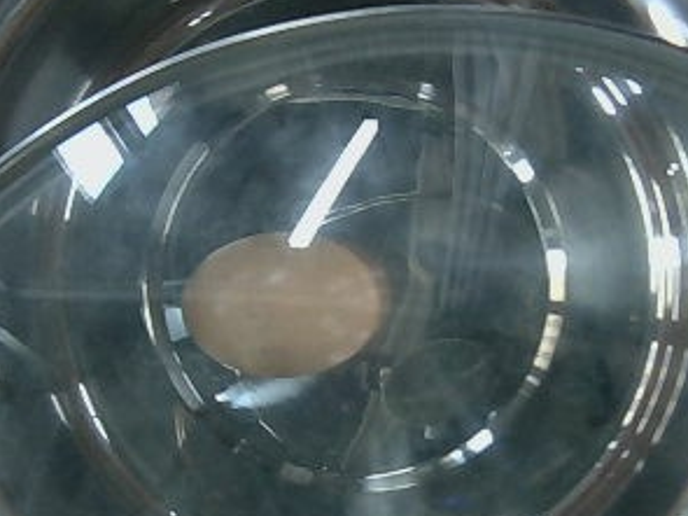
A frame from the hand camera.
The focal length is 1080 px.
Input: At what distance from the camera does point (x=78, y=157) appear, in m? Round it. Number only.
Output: 0.20
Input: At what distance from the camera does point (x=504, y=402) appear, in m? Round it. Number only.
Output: 0.27
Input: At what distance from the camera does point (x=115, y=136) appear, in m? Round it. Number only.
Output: 0.20
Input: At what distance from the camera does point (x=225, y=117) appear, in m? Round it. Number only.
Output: 0.20
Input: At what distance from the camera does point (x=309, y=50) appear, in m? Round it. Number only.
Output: 0.19
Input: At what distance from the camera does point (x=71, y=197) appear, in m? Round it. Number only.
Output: 0.20
